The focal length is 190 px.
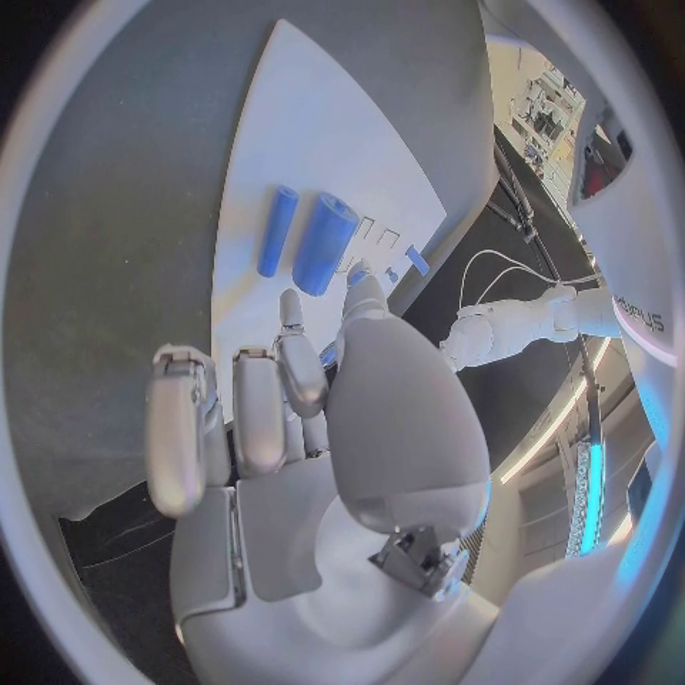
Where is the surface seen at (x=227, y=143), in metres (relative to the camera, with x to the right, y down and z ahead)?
(-0.053, -0.078, 0.067)

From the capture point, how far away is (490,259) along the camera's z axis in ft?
1.830

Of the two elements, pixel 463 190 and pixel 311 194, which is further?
pixel 463 190

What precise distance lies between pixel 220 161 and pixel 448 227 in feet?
1.551

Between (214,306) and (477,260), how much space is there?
80.9cm

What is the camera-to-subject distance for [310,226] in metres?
0.128

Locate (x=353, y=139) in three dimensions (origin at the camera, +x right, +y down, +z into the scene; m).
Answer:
(0.012, -0.107, 0.101)

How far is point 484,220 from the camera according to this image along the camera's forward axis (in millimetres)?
542

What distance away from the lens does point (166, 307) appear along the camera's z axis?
101 mm

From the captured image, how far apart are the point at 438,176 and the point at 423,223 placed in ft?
0.243

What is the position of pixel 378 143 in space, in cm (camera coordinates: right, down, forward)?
(3.3, -11.9, 11.3)

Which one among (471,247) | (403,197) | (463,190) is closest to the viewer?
(403,197)

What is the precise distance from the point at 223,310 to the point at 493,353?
504 mm

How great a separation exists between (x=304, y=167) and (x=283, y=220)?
31 mm

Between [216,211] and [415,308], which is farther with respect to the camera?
[415,308]

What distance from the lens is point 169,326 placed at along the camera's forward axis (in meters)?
0.111

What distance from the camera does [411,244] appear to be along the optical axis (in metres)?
0.286

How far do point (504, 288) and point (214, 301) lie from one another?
84.4 centimetres

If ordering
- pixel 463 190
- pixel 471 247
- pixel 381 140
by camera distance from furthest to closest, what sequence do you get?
pixel 471 247 → pixel 463 190 → pixel 381 140

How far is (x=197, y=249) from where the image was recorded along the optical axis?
0.095 metres

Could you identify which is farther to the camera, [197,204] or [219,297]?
[219,297]

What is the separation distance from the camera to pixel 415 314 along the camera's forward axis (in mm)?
764

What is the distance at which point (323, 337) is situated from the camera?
1.091 feet
